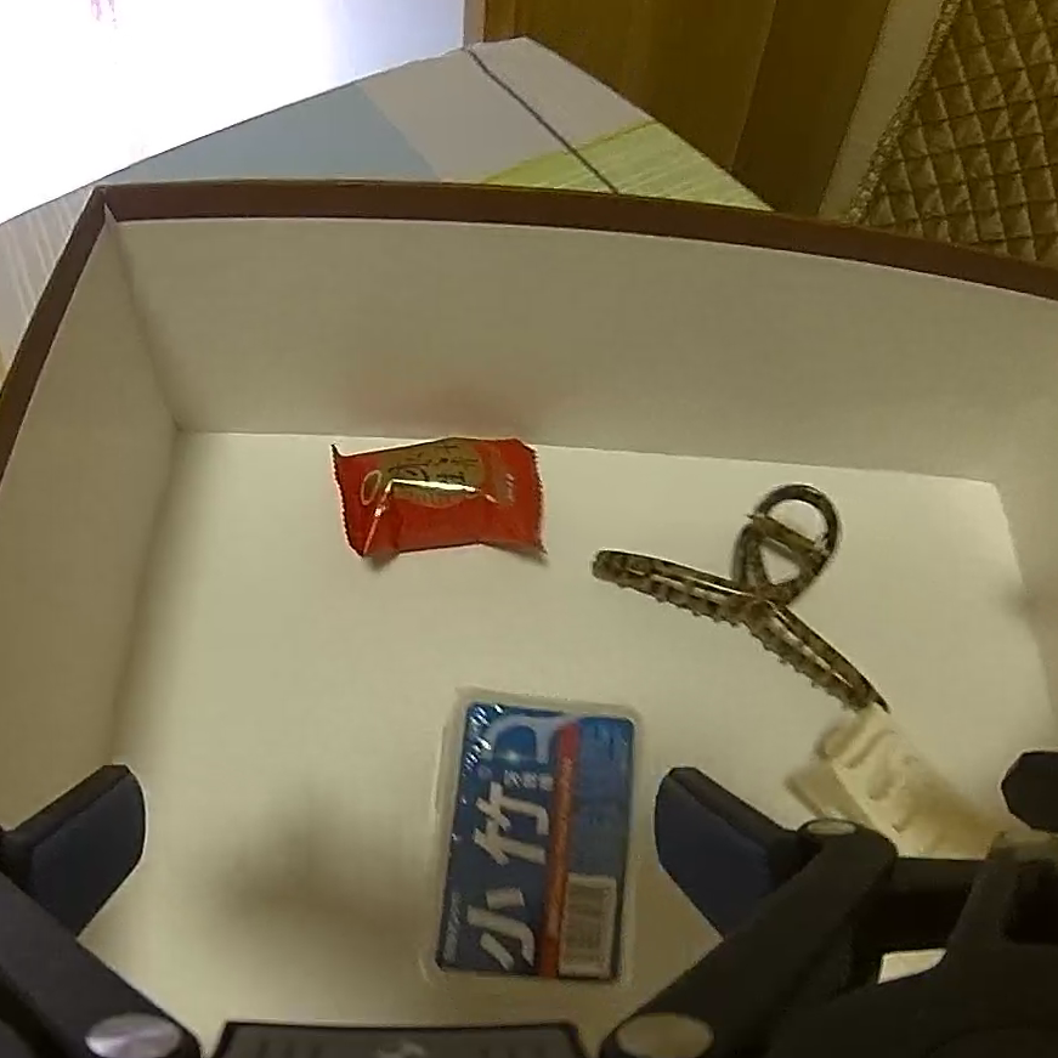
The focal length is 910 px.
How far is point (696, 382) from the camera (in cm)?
29.0
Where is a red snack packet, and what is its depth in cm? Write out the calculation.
Pixel: (459, 488)
Endpoints: (342, 501), (541, 492)
Size in pixels = sqrt((541 - 342)**2 + (501 - 492)**2) = 199 px
Real size ~ 6.8 cm
Depth = focal length * real size / size in pixels = 910 * 6.8 / 199 = 31.1 cm
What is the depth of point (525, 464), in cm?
31.2
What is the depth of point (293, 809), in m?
0.265
